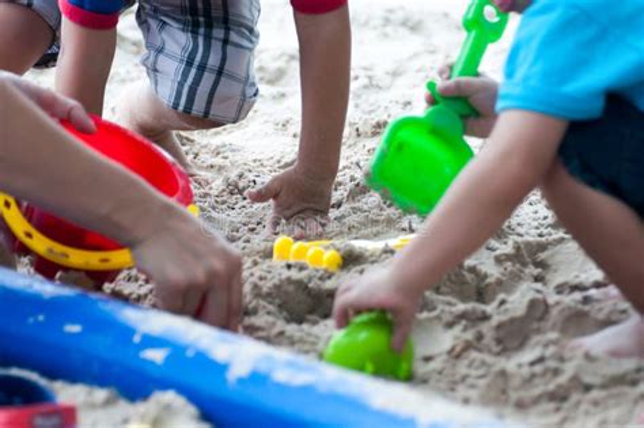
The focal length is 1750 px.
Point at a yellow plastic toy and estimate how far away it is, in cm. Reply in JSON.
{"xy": [326, 252], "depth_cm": 190.1}
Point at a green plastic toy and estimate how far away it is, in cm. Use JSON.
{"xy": [370, 348], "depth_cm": 161.8}
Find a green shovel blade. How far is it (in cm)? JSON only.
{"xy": [420, 159], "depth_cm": 183.8}
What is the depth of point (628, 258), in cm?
168.1
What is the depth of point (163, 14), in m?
2.392
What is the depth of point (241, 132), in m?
2.734
